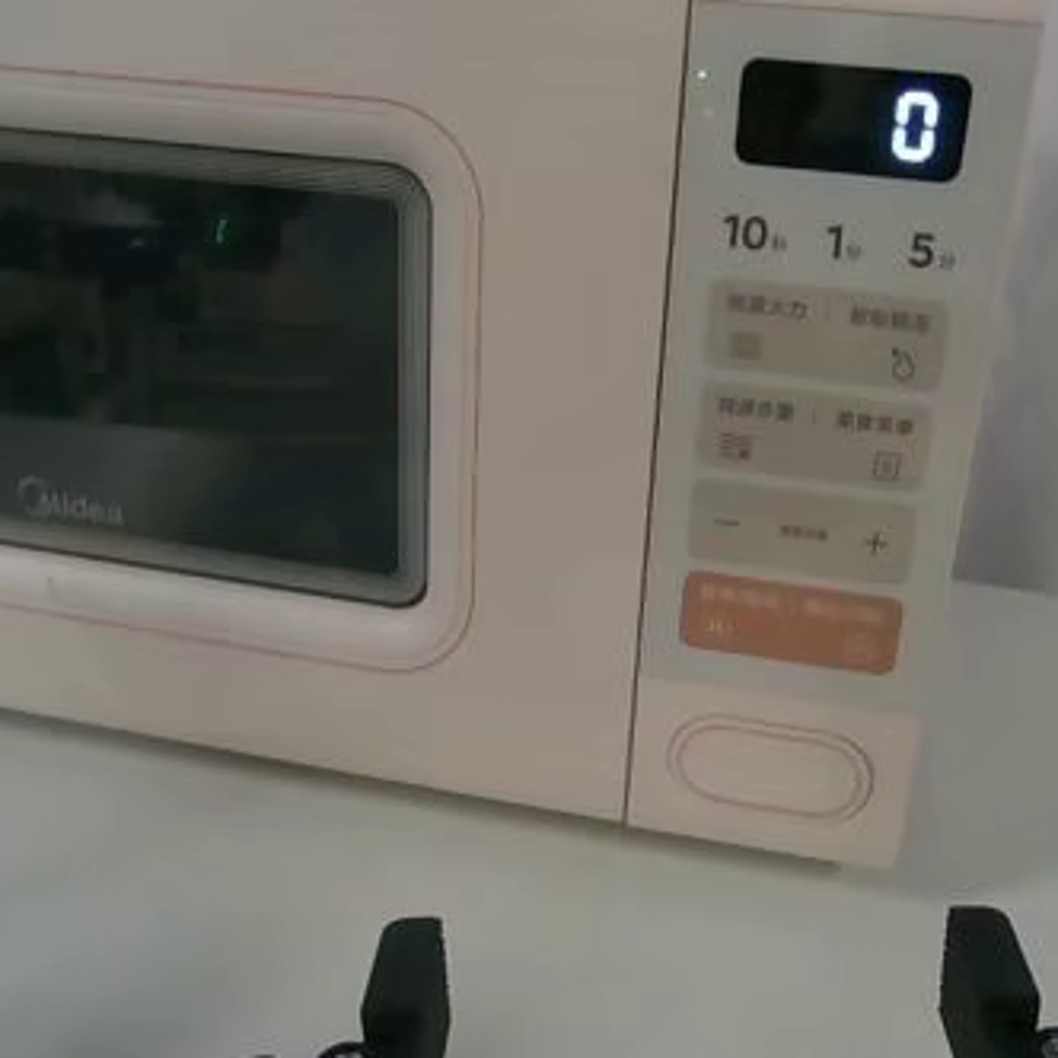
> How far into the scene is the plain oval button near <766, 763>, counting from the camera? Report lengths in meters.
0.356 m
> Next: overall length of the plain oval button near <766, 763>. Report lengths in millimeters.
57 mm
